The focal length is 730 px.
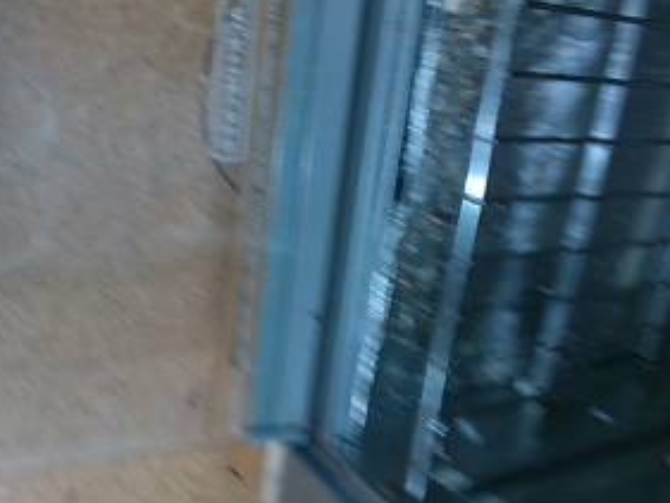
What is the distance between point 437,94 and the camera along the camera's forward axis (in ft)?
0.798

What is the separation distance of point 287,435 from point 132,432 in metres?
0.092

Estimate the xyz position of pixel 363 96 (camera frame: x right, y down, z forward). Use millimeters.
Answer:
(10, -51, 242)

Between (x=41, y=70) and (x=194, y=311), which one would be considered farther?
(x=194, y=311)

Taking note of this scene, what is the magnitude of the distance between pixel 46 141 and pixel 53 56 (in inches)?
1.23

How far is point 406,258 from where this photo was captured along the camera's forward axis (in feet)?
0.867

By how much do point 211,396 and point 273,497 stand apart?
67mm

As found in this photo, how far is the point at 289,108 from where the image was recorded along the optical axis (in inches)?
9.74

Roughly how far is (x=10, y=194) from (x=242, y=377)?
0.109m

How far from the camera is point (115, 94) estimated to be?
28.0 centimetres

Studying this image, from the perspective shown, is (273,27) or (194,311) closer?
(273,27)

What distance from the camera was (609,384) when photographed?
0.340m

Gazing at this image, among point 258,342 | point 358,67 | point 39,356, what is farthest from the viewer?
point 39,356

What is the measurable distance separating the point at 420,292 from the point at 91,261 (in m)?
0.133

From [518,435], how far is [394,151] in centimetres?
13.0

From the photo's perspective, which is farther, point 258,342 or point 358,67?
point 258,342

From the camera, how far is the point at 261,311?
0.271m

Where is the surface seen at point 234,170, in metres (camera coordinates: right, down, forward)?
(-0.043, -0.035, 0.315)

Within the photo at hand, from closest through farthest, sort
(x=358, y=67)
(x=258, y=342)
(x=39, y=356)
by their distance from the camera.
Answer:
(x=358, y=67)
(x=258, y=342)
(x=39, y=356)

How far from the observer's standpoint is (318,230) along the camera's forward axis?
260 mm

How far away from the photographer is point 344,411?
0.905 feet

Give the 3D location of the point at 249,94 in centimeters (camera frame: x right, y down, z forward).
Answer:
(-2.9, -5.4, 25.1)

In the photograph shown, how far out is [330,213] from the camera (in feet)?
0.849
